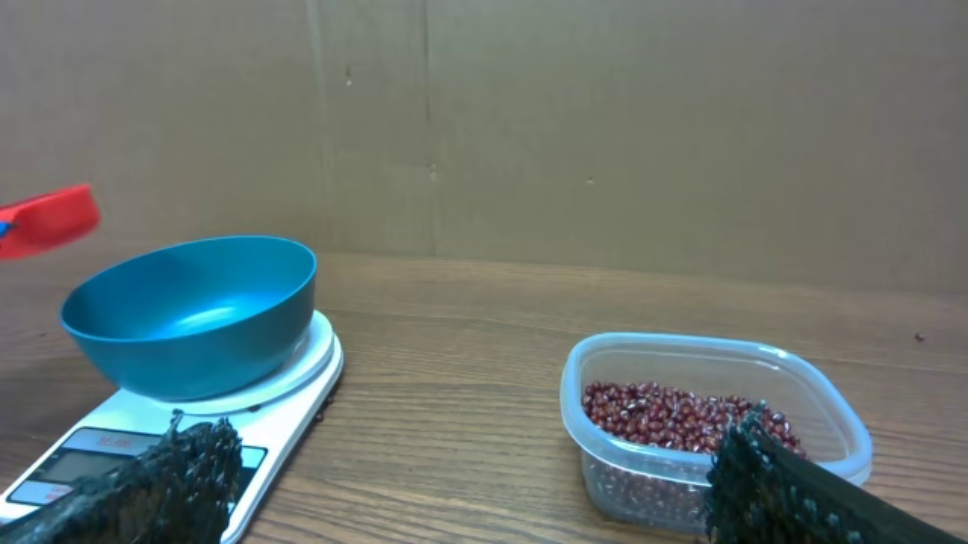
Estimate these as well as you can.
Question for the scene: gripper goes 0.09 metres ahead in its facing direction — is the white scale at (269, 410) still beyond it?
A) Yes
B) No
A
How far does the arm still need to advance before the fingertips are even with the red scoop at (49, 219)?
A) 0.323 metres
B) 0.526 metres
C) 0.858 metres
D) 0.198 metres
D
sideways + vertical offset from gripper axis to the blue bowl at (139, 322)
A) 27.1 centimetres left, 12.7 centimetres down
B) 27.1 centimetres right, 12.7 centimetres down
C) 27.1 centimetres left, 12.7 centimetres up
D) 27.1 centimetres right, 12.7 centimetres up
A
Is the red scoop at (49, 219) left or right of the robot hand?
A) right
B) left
B
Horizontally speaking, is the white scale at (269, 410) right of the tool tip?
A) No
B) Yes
A
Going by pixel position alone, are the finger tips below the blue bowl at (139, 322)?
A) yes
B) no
A
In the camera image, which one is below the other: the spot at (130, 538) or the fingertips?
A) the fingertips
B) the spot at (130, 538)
B
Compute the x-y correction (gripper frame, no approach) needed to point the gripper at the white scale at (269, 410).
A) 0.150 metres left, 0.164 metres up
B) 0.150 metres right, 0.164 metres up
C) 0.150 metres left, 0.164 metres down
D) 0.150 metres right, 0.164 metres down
C
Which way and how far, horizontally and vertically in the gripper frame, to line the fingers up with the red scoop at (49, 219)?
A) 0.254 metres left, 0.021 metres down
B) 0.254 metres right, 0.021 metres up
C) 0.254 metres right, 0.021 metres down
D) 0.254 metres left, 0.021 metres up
A
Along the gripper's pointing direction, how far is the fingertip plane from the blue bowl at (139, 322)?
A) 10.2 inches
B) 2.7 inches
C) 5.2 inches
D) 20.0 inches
A
